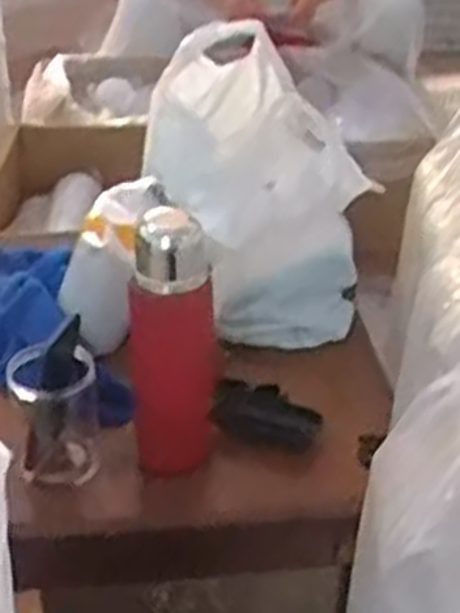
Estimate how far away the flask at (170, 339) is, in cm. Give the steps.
Edges: (175, 207), (175, 475)
Actual span ≈ 26.3 cm
Span in the image = 475 − 207 = 268 px
Focal length ≈ 1020 px
Distance = focal length × actual span / span in the image = 1020 × 26.3 / 268 = 100.1 cm
